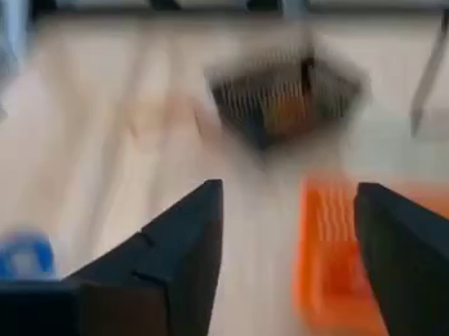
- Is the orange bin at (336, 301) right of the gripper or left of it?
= right
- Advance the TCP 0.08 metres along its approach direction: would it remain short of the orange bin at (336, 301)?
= yes
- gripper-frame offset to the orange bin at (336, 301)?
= right 0.053 metres, then down 0.171 metres, then forward 0.141 metres
